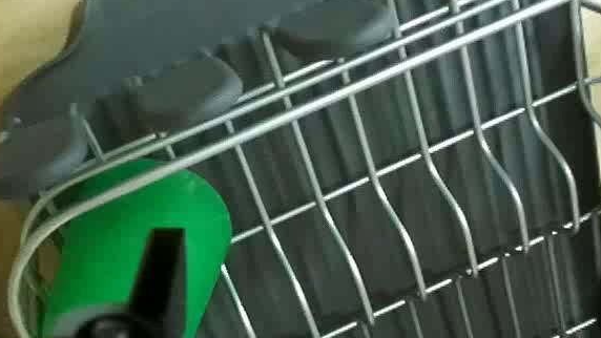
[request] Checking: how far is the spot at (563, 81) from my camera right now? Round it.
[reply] The camera is 17 inches from the spot at (563, 81).
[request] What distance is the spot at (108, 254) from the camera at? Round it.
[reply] 12 inches from the camera.
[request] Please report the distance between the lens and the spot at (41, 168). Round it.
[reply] Close to 10 inches.
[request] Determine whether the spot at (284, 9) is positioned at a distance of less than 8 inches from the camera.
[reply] Nope
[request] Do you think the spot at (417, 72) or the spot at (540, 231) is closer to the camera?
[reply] It looks like the spot at (417, 72) is nearer.
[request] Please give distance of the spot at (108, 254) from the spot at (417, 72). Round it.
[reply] About 7 inches.
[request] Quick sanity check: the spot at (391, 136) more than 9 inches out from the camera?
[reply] Yep
